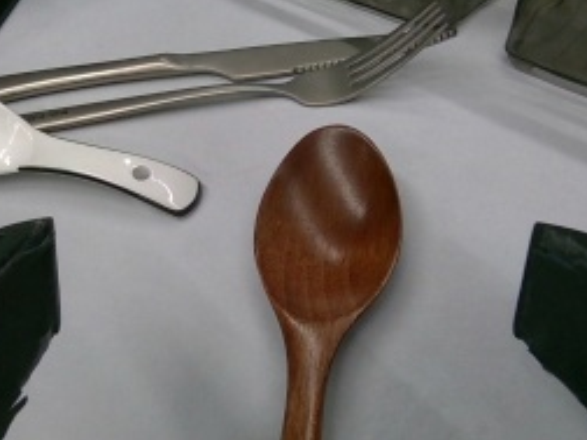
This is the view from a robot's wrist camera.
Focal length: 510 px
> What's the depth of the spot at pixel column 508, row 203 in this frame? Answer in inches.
Approx. 6.4 in.
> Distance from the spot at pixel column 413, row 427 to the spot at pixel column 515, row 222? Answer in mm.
Approx. 70 mm.
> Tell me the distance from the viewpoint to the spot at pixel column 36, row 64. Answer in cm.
Approx. 24.0 cm.
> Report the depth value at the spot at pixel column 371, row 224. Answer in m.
Approx. 0.148 m.
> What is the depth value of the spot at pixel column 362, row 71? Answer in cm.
Approx. 19.9 cm.
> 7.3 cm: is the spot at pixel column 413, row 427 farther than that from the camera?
Yes.
